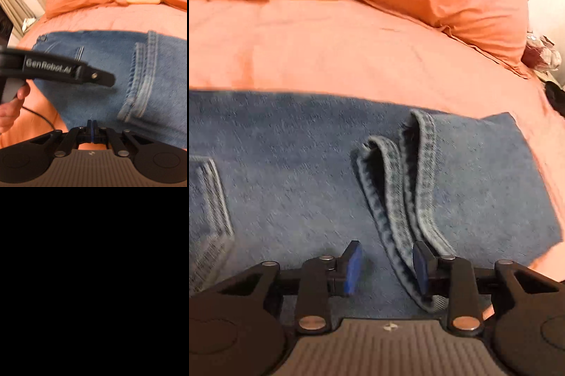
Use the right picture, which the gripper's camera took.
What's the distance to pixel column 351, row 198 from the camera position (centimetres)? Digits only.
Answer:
22
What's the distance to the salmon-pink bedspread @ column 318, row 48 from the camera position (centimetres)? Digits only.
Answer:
33
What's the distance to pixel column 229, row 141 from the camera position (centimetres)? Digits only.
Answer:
19
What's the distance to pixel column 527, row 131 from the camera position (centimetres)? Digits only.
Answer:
47
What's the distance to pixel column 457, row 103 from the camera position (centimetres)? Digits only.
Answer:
40
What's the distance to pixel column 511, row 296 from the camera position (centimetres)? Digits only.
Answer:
7
